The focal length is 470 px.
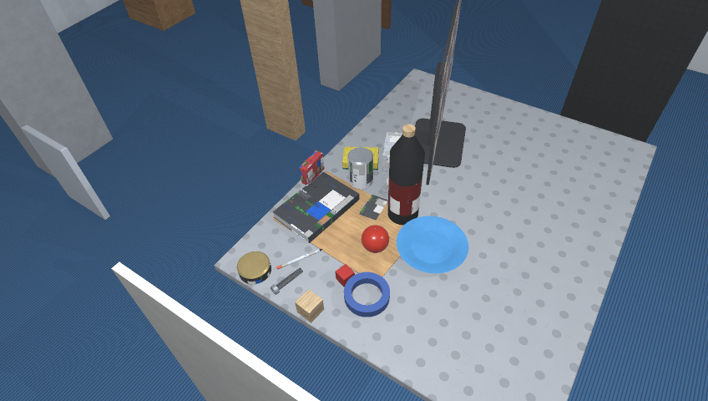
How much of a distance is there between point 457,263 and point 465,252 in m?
0.04

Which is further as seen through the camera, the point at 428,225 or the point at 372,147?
the point at 372,147

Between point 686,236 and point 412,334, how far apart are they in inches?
72.72

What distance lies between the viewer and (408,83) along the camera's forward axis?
1798mm

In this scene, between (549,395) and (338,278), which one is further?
(338,278)

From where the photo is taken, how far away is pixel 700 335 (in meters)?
1.92

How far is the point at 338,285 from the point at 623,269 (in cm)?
156.8

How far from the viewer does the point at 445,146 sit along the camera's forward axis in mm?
1537

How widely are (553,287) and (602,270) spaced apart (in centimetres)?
14.6

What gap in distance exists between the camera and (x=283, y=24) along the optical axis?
230.0 centimetres

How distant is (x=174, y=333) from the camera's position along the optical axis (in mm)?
1052

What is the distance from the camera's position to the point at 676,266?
2.14 m

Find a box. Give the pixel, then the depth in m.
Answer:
(311, 167), 1.415 m

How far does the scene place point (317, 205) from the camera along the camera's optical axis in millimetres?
1356

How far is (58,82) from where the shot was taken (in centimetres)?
245.1

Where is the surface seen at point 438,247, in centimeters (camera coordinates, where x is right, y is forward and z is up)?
(22.8, 126.9, -12.7)

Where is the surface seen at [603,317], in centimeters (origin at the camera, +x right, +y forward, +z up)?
(104.6, 198.4, -48.9)

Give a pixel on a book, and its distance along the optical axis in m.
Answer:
(316, 206), 1.351 m

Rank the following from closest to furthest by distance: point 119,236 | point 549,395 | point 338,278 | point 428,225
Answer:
point 549,395 → point 338,278 → point 428,225 → point 119,236

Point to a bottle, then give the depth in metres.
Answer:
(405,177), 1.191 metres
